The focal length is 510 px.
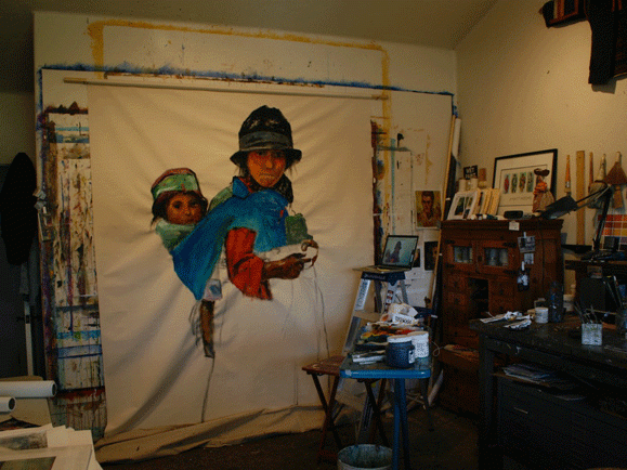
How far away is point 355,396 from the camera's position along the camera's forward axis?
11.7 ft

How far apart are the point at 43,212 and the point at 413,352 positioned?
250 centimetres

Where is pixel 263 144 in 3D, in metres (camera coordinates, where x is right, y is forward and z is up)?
(-0.37, 3.81, 0.67)

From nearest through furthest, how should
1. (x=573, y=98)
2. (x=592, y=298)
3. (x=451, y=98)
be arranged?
(x=592, y=298) → (x=573, y=98) → (x=451, y=98)

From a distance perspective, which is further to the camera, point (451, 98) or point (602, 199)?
point (451, 98)

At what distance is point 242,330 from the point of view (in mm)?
3744

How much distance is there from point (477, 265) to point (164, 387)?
7.78 feet

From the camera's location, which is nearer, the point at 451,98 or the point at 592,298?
the point at 592,298

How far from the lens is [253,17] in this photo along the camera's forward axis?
370 cm

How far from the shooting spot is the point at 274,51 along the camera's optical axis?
384cm

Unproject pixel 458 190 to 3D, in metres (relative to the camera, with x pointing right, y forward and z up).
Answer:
(1.23, 4.36, 0.38)

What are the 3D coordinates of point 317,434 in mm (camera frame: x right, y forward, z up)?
(30, 3624, -1409)

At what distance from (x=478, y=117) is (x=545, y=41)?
80 centimetres

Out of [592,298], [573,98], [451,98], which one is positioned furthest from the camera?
[451,98]

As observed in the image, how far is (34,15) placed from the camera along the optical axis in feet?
10.8

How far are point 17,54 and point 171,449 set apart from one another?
299 centimetres

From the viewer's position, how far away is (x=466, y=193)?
4.13 m

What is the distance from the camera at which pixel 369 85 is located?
13.5 feet

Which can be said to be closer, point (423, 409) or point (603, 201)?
point (603, 201)

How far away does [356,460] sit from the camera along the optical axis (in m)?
2.71

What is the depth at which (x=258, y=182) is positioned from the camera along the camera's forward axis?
3810 millimetres

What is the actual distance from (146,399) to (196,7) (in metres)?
2.71

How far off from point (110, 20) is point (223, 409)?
2.81m
